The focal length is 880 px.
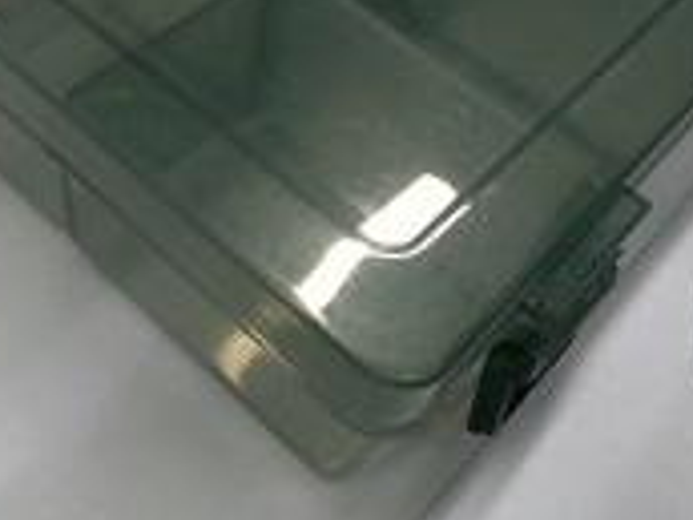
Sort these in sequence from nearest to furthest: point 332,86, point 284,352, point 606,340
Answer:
point 284,352, point 332,86, point 606,340

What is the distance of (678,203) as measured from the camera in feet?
0.624

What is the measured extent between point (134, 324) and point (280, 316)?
0.165 feet

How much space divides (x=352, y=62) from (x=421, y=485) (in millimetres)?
69

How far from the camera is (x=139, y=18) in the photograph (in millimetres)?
132

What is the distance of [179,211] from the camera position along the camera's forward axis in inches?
4.46

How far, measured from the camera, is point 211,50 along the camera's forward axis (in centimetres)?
13.1

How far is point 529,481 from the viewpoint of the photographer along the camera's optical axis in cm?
15.1

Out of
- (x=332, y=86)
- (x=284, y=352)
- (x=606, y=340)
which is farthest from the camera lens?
(x=606, y=340)

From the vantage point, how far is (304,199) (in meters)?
0.119

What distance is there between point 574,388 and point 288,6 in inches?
3.28

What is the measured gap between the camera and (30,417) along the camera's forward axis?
138 mm

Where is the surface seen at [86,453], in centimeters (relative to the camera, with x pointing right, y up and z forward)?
(-4.2, -3.1, 13.7)

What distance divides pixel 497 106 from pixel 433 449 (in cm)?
5.7

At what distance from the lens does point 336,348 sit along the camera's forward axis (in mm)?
107

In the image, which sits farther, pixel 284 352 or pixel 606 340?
pixel 606 340

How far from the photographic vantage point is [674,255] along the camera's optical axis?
18.3 cm

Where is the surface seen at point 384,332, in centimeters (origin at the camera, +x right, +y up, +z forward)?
(0.4, -0.9, 11.0)

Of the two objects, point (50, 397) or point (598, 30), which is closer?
point (50, 397)

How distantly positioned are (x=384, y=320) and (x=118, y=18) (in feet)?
0.208

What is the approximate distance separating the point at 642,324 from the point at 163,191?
10.0 cm

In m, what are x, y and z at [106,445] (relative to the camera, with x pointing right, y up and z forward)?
(-0.039, -0.030, 0.139)
